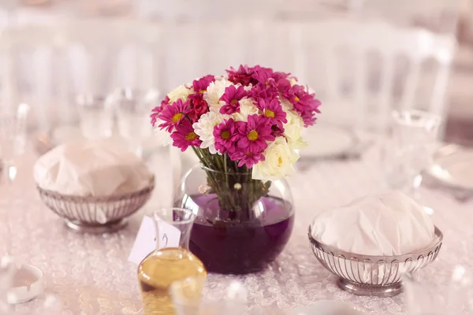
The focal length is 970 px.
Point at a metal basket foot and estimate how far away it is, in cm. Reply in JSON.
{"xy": [370, 288], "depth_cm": 131.4}
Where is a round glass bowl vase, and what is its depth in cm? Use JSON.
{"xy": [236, 219], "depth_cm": 131.3}
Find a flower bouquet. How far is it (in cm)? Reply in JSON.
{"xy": [240, 135], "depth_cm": 123.0}
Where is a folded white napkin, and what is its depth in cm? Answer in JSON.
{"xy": [376, 226], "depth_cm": 129.0}
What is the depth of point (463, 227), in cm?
156.4
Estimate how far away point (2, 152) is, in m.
1.487
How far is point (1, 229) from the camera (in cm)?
148.6
